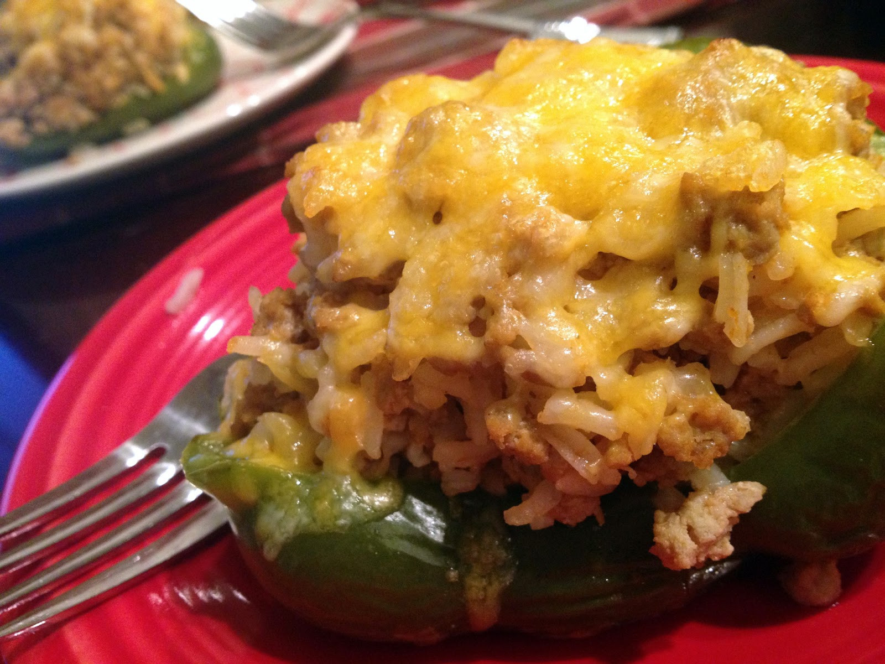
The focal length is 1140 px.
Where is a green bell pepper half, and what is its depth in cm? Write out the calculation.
Location: (436, 553)
Edge pixels: (188, 473), (728, 571)
Apparent size = sqrt((728 - 188)^2 + (571 - 473)^2) = 549 px
True size ≈ 7.0 cm
Distance from the camera = focal length * true size / apparent size = 1140 * 7.0 / 549 = 14.5 cm
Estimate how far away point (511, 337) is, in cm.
13.0
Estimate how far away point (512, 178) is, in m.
0.136
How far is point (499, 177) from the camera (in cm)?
13.6
